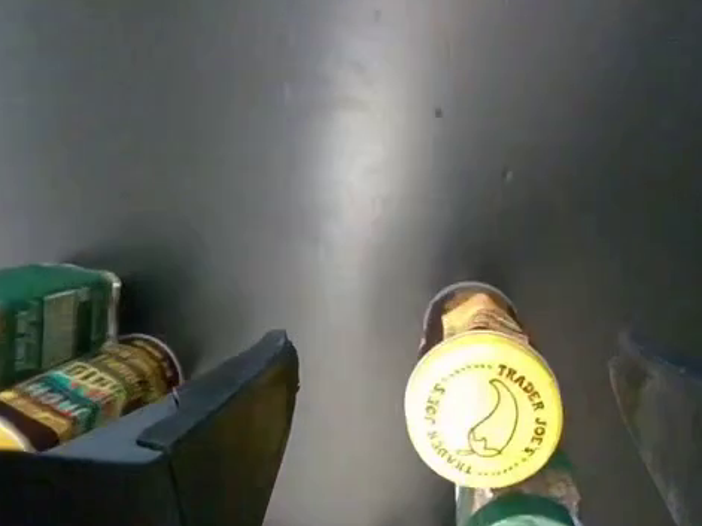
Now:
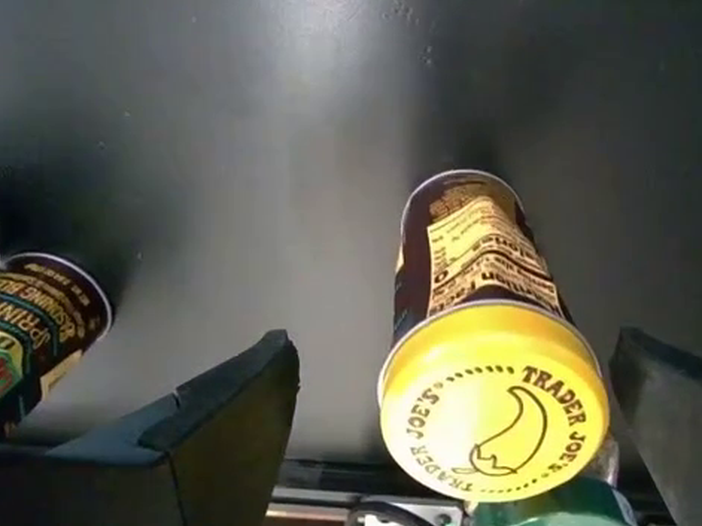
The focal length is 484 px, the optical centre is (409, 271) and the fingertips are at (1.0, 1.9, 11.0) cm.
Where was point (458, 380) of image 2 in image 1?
[456, 375]
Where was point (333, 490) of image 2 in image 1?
out of view
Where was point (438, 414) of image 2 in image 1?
[445, 403]
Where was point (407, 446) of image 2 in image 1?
[425, 431]
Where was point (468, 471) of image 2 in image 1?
[467, 453]
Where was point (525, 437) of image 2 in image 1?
[504, 421]
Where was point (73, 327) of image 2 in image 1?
[158, 390]
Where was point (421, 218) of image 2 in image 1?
[438, 313]
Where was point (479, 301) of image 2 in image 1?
[472, 331]
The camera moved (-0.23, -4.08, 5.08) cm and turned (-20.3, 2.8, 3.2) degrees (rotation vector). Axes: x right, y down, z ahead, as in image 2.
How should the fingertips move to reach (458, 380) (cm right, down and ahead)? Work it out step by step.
In image 1: (456, 375)
Lens distortion: small
Corrected for the turn = (456, 375) rotated by (20.3, -2.8, -3.2) degrees = (432, 199)
Disparity in y = 199 - 380 = -181 px
Pixels from centre = 199 - 271 = -72 px
Depth = (focal length * move down - pixels from centre * move ahead) / disparity = (484 * (-4.08) - (-72) * 5.08) / (-181) = (-1974.72 - (-365.76)) / (-181) = -1608.96 / (-181) = 8.9 cm
Right of the camera = (x - centre x) * depth / focal length = (458 - 409) * 8.9 / 484 = 0.9 cm
Down from the camera = (y - centre y) * depth / focal length = (380 - 271) * 8.9 / 484 = 2.0 cm
Offset = (right, down, depth) - fingertips = (0.9, 2.0, 8.9) - (1.0, 1.9, 11.0) = (-0.1, 0.1, -2.1) cm
Between the fingers? yes
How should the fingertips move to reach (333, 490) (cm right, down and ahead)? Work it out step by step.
In image 1: out of view, so can't triangulate
Depth ~ 25.1 cm
Right of the camera ~ -4.0 cm
Down from the camera ~ 11.5 cm
Offset = (right, down, depth) - fingertips = (-4.0, 11.5, 25.1) - (1.0, 1.9, 11.0) = (-5.0, 9.6, 14.1) cm
Between the fingers? no
